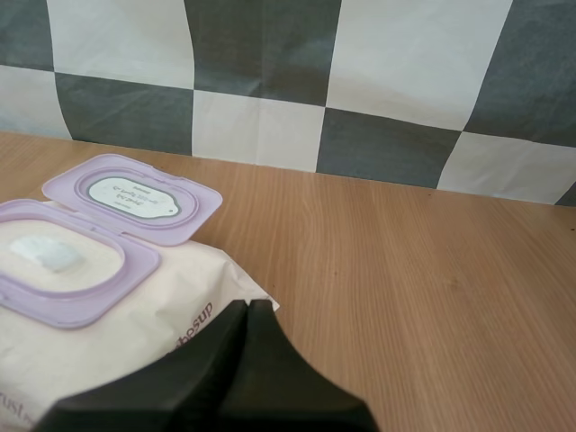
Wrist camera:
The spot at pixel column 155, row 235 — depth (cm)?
21.6 centimetres
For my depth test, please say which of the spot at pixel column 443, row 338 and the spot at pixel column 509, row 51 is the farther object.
the spot at pixel column 509, row 51
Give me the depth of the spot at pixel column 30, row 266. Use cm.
17.0 centimetres
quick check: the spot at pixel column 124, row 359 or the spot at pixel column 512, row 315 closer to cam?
the spot at pixel column 124, row 359
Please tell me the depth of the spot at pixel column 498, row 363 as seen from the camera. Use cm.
24.9 centimetres
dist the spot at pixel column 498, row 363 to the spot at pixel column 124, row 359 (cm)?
24.7 centimetres
